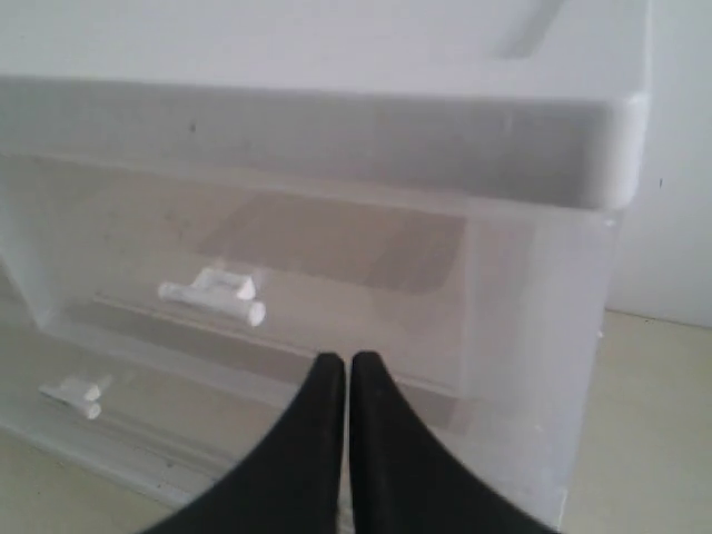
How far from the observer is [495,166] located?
87 mm

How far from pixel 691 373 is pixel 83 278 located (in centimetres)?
34.0

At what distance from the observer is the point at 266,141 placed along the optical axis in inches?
4.03

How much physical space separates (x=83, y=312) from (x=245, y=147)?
0.11 meters

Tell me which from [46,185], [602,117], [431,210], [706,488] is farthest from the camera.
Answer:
[706,488]

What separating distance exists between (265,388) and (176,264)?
0.05m

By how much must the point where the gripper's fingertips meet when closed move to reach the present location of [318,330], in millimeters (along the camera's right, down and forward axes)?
(-9, -9, 24)

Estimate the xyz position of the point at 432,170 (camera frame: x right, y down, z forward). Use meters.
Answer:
(0.013, -0.012, 0.091)

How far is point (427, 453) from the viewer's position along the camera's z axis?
7.8 cm

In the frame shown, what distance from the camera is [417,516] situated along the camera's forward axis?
62 mm

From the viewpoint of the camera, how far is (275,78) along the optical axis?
0.10m

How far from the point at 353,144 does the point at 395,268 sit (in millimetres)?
34

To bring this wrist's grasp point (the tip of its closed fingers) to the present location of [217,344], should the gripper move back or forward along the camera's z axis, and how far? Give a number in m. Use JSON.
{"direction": "forward", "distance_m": 0.042}

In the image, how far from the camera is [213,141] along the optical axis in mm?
108

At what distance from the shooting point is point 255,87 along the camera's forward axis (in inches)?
3.84

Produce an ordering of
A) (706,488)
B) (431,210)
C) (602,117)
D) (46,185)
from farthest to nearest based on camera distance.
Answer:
(706,488), (46,185), (431,210), (602,117)

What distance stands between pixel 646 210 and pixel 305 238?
0.940ft

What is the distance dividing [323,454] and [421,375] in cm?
6.7

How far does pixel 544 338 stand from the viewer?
11.4 cm

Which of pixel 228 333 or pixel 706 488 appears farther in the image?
pixel 706 488

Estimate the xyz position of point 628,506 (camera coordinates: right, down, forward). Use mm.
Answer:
(133, 127, 269)

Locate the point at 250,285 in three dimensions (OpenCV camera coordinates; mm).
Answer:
(-25, 10, 136)

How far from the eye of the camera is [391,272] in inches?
4.73

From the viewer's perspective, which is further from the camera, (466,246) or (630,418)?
(630,418)

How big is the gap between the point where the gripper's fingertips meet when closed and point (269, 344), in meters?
0.04

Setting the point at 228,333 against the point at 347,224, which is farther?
the point at 228,333

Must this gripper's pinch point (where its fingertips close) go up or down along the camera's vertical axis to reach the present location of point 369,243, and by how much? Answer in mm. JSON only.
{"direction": "up", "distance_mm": 32}
